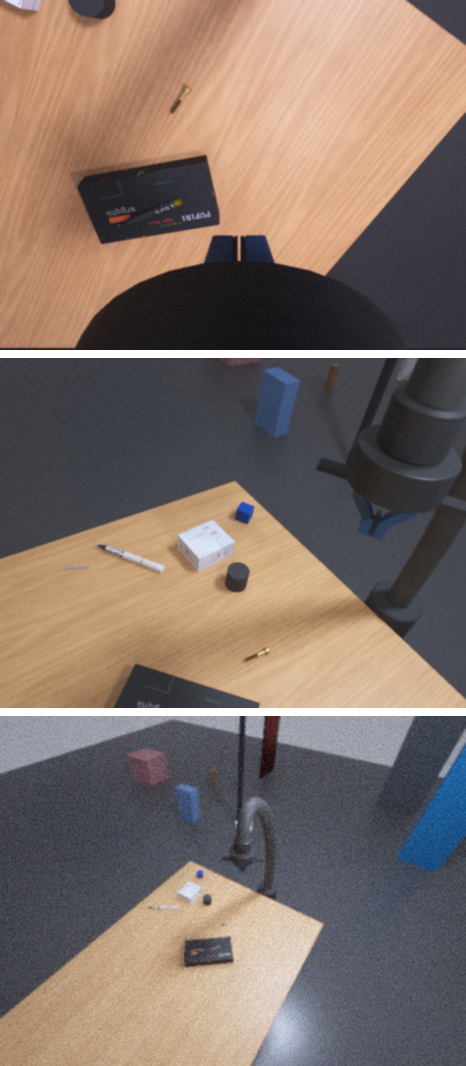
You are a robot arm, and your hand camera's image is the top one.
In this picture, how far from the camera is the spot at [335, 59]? The spot at [335, 59] sits about 387 mm away.
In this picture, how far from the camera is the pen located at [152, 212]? The pen located at [152, 212] sits about 421 mm away.
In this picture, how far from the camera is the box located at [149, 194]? The box located at [149, 194] sits about 420 mm away.
